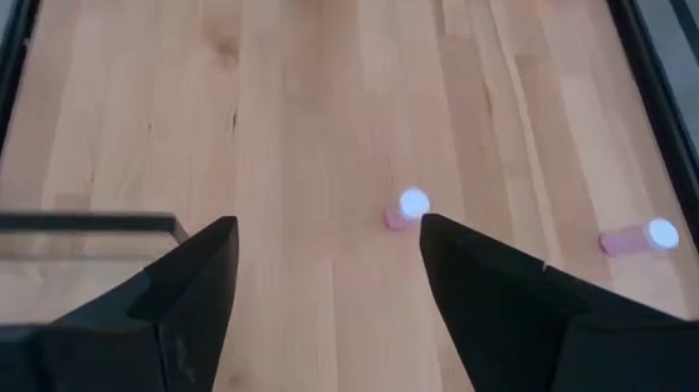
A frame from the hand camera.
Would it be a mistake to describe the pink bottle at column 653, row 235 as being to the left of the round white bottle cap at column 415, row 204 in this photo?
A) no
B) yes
B) yes
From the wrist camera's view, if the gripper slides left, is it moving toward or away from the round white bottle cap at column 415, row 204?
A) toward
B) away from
B) away from
